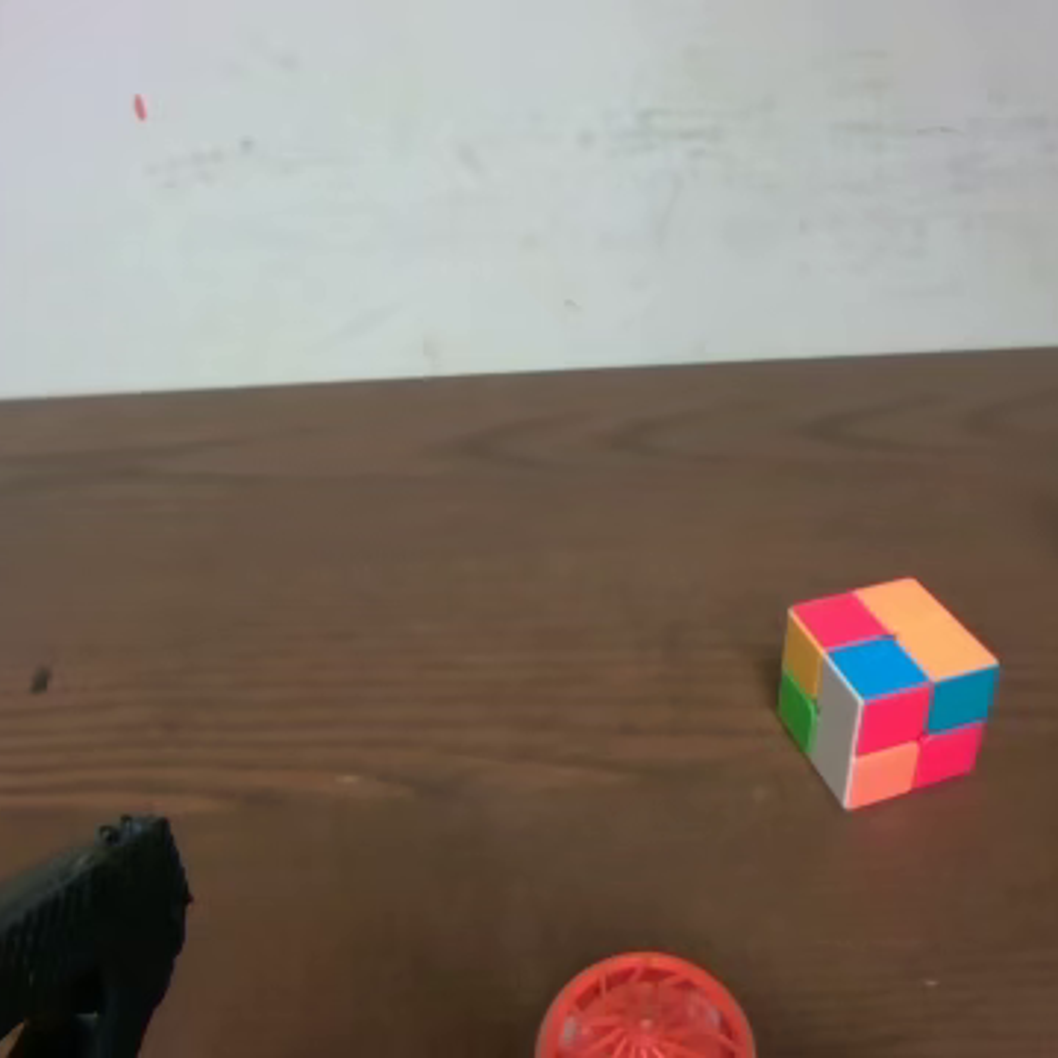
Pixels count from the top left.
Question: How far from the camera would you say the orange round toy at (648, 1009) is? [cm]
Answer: approx. 22.9 centimeters

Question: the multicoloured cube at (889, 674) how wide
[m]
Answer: approx. 0.073 meters

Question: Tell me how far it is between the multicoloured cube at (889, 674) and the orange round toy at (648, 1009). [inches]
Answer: approx. 4.8 inches

